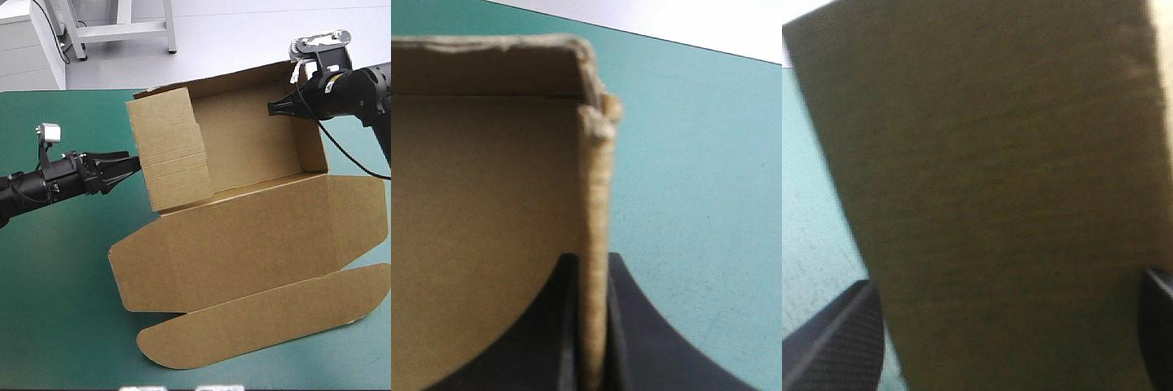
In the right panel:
Estimate how much forward motion is left before the fingertips draw level with the box located at (1018, 218). Give it in cm. Format: JSON
Answer:
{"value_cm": 0.9}
If I want the fingers aimed exactly at the box located at (1018, 218), how do I shift them without going forward? Give it in cm. Format: JSON Positive means right and up.
Answer:
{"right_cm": 0.2, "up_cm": 2.1}
